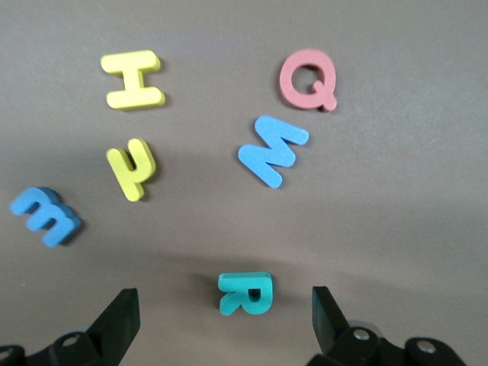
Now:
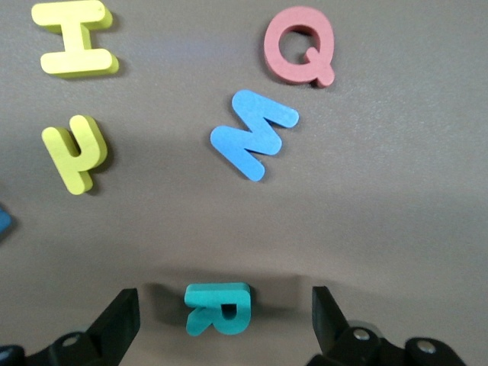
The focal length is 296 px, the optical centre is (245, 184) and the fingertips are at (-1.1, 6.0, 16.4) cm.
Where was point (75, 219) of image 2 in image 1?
[129, 221]
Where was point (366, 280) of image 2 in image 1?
[369, 269]
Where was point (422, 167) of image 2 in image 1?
[413, 174]
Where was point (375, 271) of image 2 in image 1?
[376, 261]
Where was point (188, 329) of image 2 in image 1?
[221, 310]
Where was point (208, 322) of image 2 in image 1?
[237, 304]
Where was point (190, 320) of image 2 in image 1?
[223, 302]
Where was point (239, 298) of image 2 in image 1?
[262, 284]
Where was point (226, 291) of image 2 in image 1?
[252, 279]
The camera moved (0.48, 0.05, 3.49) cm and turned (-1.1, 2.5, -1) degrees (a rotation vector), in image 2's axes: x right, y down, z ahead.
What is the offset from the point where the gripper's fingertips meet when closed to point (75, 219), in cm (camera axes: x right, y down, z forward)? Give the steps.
Same point in image 1: (129, 221)
Lens distortion: small
With the camera's turn undone = (129, 221) rotated by (1.1, -2.5, 1) degrees = (114, 214)
Shift in x = 114 − 75 = 39 px
Pixels from centre = 114 − 245 = -131 px
Depth = (focal length × move right − pixels from centre × move ahead) ÷ shift = (296 × 0.48 − (-131) × 3.49) ÷ 39 = (142.08 − (-457.19)) ÷ 39 = 599.27 ÷ 39 = 15.4 cm
Right of the camera ≈ -9.0 cm
Down from the camera ≈ 1.9 cm
From the fingertips = (right, down, depth) − fingertips = (-9.0, 1.9, 15.4) − (-1.1, 6.0, 16.4) = (-7.9, -4.1, -1.0) cm
Between the fingers? no
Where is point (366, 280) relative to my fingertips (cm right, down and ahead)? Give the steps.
Same point in image 1: (369, 269)
Lens distortion: small
With the camera's turn undone = (369, 269) rotated by (1.1, -2.5, 1) degrees = (352, 263)
Shift in y = 263 − 280 = -17 px
Pixels from centre = 263 − 184 = 79 px
Depth = (focal length × move down − pixels from centre × move ahead) ÷ shift = (296 × 0.05 − 79 × 3.49) ÷ (-17) = (14.8 − 275.71) ÷ (-17) = -260.91 ÷ (-17) = 15.3 cm
Right of the camera = (x − centre x) × depth ÷ focal length = (366 − 245) × 15.3 ÷ 296 = 6.3 cm
Down from the camera = (y − centre y) × depth ÷ focal length = (280 − 184) × 15.3 ÷ 296 = 5.0 cm
From the fingertips = (right, down, depth) − fingertips = (6.3, 5.0, 15.3) − (-1.1, 6.0, 16.4) = (7.4, -1.0, -1.1) cm
Between the fingers? no
